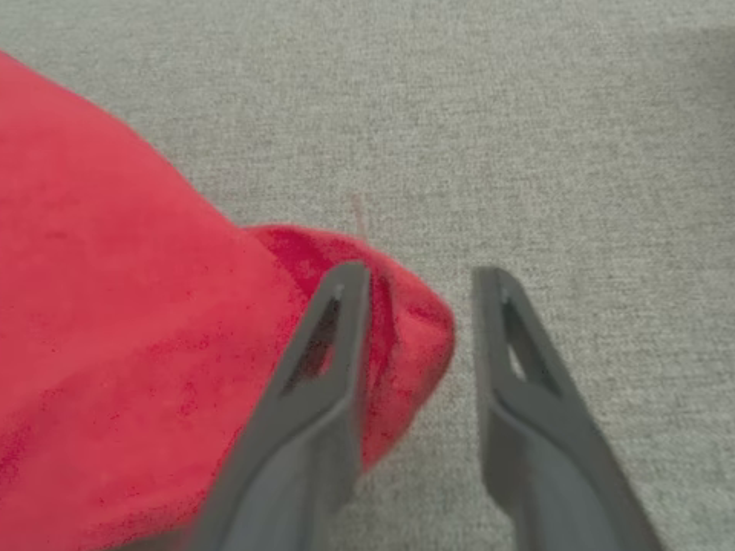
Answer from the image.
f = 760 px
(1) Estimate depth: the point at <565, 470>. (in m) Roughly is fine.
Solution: ~0.07 metres.
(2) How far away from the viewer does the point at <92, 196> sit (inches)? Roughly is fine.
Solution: ~5 inches.
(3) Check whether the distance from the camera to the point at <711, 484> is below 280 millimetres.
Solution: Yes.
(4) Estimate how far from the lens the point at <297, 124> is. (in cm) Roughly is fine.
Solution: ~22 centimetres.
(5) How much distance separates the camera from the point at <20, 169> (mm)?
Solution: ~140 millimetres.
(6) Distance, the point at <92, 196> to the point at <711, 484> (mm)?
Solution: ~122 millimetres.
